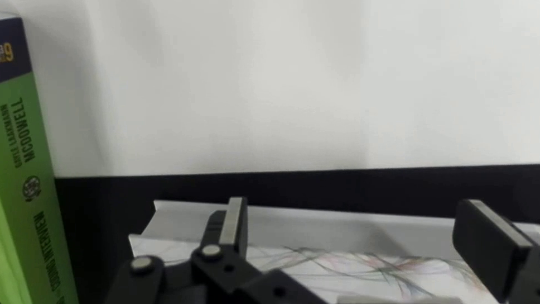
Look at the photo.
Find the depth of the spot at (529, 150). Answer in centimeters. Roughly 20.0 cm from the viewpoint.
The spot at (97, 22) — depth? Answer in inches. It's 8.2 in away.
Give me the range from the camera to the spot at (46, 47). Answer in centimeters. Looks like 22.0 cm.
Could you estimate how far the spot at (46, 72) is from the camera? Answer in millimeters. 227 mm from the camera.
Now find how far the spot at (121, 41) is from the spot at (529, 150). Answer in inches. 8.9 in
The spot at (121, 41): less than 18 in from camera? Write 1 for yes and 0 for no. 1
